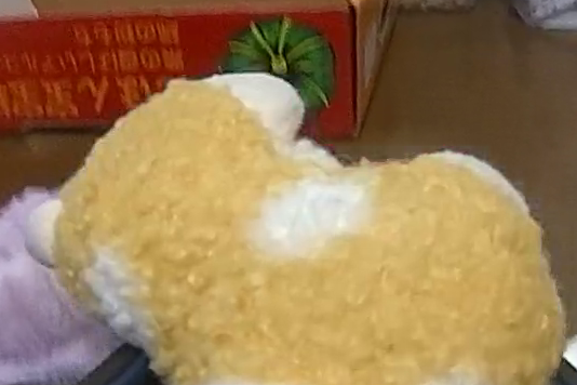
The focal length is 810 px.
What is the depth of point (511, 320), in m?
0.106
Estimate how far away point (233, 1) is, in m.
0.611
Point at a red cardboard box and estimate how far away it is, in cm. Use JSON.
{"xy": [25, 39], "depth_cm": 40.3}
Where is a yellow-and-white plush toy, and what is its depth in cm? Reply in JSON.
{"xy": [356, 336], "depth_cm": 10.3}
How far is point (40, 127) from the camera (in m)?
0.429
